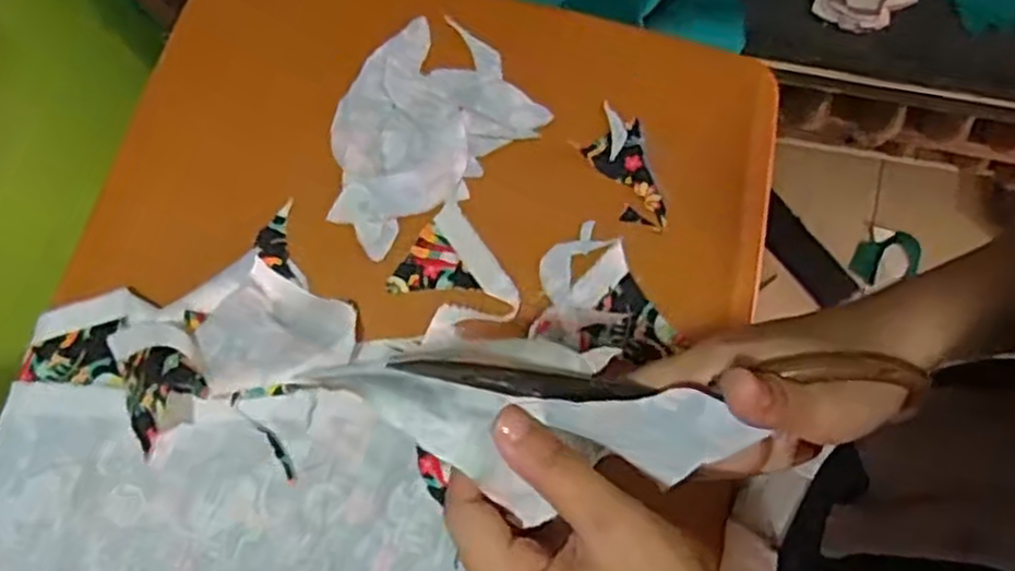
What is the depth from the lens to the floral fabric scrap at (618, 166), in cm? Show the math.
Opposite edges: (604, 102), (643, 225)
True span across the line of sight: about 9.5 cm
Span in the image = sqrt((643 - 604)^2 + (225 - 102)^2) = 129 px
Focal length: about 800 px
Depth = focal length * true span / span in the image = 800 * 9.5 / 129 = 58.9 cm
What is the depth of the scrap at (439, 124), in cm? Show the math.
Opposite edges: (327, 219), (502, 66)
True span across the line of sight: about 17.4 cm
Span in the image = sqrt((502 - 327)^2 + (219 - 66)^2) = 232 px
Depth = focal length * true span / span in the image = 800 * 17.4 / 232 = 60.0 cm
